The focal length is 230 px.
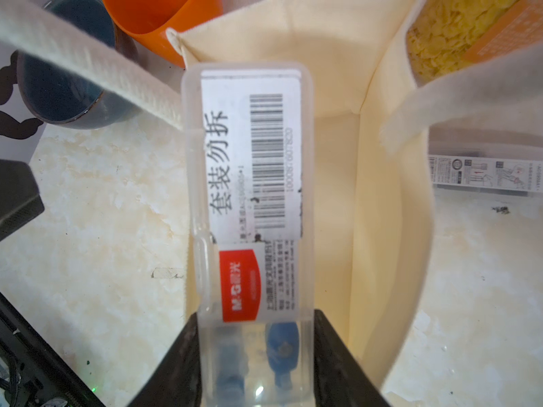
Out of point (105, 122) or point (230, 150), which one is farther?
point (105, 122)

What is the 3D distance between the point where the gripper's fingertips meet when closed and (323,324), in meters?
0.026

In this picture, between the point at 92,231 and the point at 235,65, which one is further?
the point at 92,231

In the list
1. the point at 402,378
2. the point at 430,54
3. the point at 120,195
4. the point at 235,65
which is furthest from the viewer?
the point at 120,195

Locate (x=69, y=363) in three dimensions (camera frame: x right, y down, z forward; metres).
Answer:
(-0.269, 0.199, 0.294)

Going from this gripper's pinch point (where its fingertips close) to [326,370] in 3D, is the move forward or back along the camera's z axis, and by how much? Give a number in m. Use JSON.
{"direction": "back", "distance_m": 0.019}

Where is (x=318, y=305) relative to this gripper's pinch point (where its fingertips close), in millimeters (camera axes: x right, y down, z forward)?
(52, 49, 144)

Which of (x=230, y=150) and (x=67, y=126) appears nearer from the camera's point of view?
(x=230, y=150)

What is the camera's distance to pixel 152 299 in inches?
10.84

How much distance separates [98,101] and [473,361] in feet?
1.387

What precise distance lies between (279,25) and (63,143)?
1.206ft

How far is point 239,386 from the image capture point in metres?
0.079

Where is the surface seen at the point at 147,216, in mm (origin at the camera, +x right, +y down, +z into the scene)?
(-158, 15, 281)

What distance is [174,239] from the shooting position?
273 mm

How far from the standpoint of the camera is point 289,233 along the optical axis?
77 mm

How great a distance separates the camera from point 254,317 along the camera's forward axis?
7.8cm

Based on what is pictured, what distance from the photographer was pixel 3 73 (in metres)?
0.307

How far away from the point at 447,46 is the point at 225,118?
0.209 m

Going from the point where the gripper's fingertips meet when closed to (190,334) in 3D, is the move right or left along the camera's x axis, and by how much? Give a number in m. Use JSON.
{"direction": "left", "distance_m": 0.023}

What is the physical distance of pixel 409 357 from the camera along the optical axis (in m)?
0.224

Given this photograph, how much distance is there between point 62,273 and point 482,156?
19.88 inches

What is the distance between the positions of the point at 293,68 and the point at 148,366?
340 millimetres

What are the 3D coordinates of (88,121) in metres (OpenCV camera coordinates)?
(-0.201, -0.083, 0.236)

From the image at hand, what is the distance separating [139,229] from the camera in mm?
282

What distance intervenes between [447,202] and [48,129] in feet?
1.688

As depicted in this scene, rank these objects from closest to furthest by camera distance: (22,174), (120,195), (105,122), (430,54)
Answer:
(22,174) → (430,54) → (105,122) → (120,195)

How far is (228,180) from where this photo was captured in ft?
0.240
